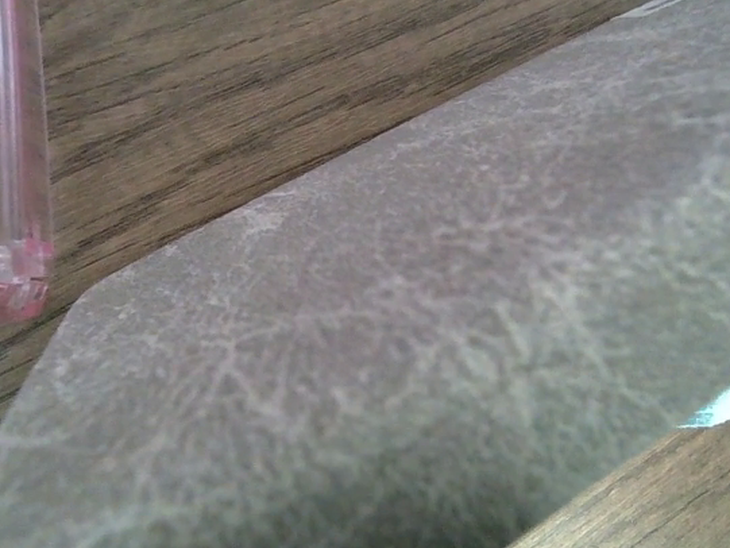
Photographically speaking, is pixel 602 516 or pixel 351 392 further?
pixel 602 516

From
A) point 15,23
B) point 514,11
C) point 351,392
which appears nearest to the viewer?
point 351,392

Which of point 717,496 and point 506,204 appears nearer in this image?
point 506,204

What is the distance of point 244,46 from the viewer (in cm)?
10.0

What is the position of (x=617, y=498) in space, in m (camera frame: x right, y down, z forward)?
(0.072, 0.064, 0.151)

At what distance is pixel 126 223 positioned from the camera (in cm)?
9.9

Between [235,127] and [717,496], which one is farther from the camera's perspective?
[717,496]

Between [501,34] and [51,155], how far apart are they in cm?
9.5

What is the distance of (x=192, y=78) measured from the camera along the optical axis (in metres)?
0.098

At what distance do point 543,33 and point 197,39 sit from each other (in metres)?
0.076

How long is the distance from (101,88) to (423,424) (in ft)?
0.285

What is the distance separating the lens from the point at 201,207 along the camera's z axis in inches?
4.05

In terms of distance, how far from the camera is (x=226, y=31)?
99 millimetres

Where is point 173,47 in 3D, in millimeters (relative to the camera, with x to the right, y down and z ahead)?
(-36, -42, 96)

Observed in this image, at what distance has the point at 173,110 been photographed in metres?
0.098

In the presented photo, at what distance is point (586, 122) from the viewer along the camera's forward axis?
0.202 ft

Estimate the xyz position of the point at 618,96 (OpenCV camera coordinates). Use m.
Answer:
(0.031, -0.022, 0.065)

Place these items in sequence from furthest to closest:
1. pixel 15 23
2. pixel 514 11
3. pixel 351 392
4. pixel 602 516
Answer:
pixel 602 516, pixel 514 11, pixel 15 23, pixel 351 392

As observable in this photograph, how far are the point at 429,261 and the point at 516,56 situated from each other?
0.283 ft

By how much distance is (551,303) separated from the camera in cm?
4.3

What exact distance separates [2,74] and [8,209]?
23 millimetres

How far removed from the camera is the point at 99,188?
0.097 metres
